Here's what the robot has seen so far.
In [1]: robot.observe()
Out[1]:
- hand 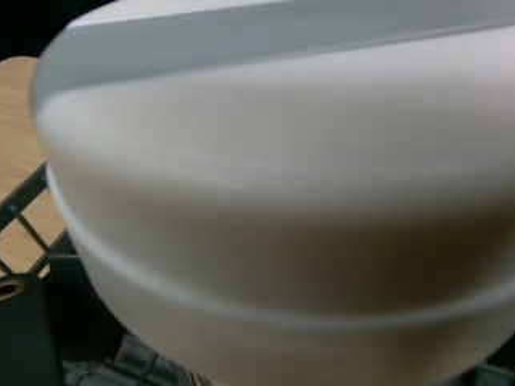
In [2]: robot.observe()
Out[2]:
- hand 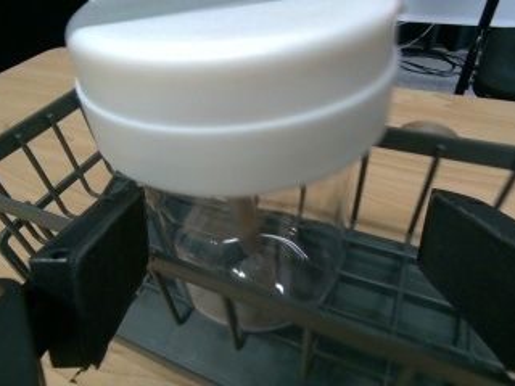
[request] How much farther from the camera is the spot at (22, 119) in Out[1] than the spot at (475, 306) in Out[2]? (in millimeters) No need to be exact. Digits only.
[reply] 294
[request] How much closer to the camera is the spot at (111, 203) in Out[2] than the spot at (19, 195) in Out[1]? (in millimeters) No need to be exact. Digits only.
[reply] 73
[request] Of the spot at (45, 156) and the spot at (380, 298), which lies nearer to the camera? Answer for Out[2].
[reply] spot at (380, 298)
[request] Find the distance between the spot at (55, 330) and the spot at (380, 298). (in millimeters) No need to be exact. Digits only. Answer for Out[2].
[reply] 144
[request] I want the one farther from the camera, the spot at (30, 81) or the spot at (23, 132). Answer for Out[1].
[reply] spot at (30, 81)
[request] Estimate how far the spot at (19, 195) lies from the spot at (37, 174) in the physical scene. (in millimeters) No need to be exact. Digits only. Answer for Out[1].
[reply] 12
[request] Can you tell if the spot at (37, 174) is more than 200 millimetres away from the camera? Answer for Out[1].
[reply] no
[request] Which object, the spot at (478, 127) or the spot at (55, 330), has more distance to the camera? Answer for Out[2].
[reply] spot at (478, 127)
